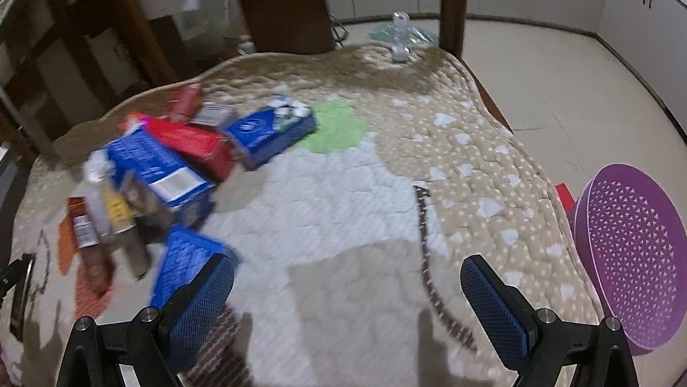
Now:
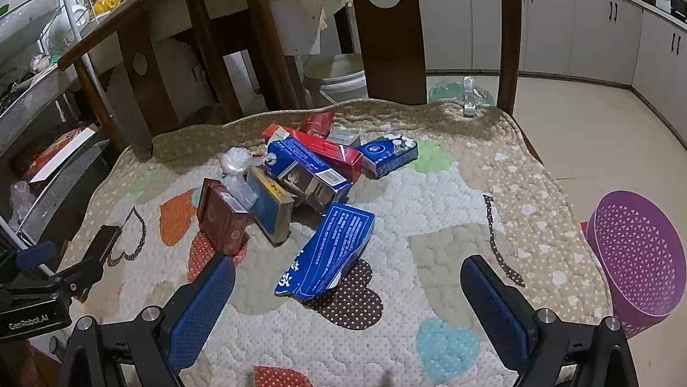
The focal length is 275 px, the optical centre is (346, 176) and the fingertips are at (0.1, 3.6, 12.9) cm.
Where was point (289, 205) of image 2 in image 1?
[129, 232]
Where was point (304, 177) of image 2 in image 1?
[143, 189]
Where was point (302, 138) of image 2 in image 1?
[157, 127]
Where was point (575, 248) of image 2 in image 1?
[562, 274]
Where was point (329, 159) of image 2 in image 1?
[184, 153]
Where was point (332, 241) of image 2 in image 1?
[174, 285]
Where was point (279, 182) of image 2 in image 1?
[125, 197]
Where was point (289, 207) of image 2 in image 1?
[130, 234]
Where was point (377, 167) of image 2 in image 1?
[252, 153]
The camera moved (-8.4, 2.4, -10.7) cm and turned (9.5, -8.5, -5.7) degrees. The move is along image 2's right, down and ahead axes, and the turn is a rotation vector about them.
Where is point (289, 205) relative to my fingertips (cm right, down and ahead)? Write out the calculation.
Same point in image 1: (129, 232)
Lens distortion: too large to triangulate
Estimated depth ≈ 27.3 cm
Right of the camera = (x - centre x) × depth / focal length = (289 - 346) × 27.3 / 275 = -5.7 cm
Down from the camera = (y - centre y) × depth / focal length = (205 - 176) × 27.3 / 275 = 2.9 cm
Offset = (right, down, depth) - fingertips = (-5.7, 2.9, 27.3) - (0.1, 3.6, 12.9) = (-5.8, -0.7, 14.4) cm
Between the fingers? no
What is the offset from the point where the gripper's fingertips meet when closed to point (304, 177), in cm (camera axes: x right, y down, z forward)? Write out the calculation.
Same point in image 1: (143, 189)
Lens distortion: too large to triangulate
Estimated depth ≈ 28.5 cm
Right of the camera = (x - centre x) × depth / focal length = (304 - 346) × 28.5 / 275 = -4.4 cm
Down from the camera = (y - centre y) × depth / focal length = (177 - 176) × 28.5 / 275 = 0.1 cm
Offset = (right, down, depth) - fingertips = (-4.4, 0.1, 28.5) - (0.1, 3.6, 12.9) = (-4.5, -3.5, 15.6) cm
Between the fingers? no
